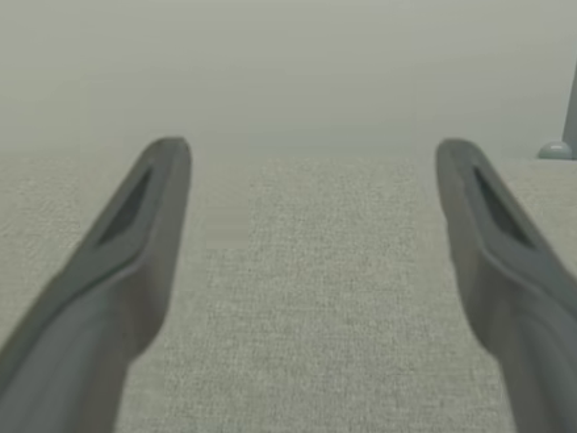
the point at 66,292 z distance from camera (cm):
8
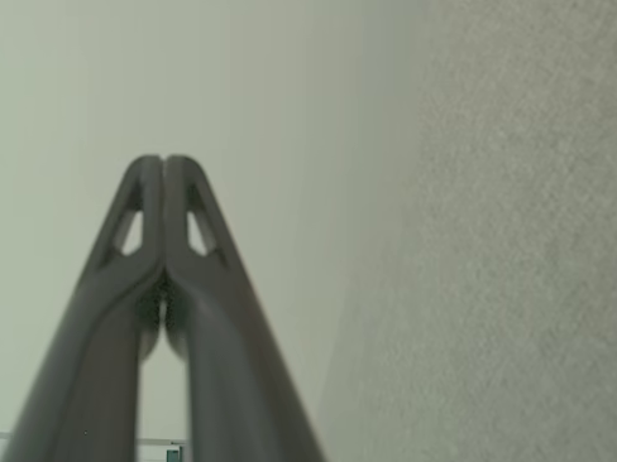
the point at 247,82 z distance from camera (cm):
75
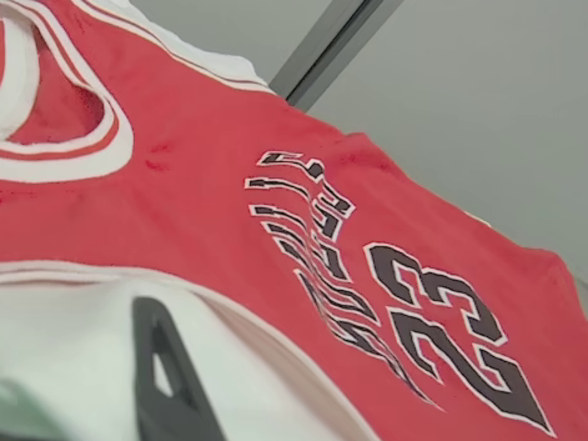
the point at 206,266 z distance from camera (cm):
22
